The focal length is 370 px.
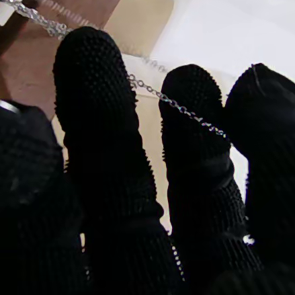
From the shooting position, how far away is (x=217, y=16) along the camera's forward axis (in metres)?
0.35

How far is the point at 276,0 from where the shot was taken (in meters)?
0.35

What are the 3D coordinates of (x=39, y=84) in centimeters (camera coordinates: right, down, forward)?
(-5.1, -3.0, 17.0)

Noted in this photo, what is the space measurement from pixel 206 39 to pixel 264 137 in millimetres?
292

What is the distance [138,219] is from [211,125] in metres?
0.03

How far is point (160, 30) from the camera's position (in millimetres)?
354

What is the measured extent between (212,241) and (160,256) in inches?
0.86

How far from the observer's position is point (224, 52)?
348mm

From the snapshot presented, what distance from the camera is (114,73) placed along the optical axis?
0.10 m

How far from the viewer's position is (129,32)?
35.5 cm

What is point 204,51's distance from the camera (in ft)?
1.15

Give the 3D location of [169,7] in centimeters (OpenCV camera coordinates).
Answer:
(2.2, -13.9, 35.7)

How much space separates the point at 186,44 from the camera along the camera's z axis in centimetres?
35.2

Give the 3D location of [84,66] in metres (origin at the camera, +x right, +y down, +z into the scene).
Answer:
(-0.016, -0.021, 0.092)

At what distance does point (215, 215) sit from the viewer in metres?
0.12
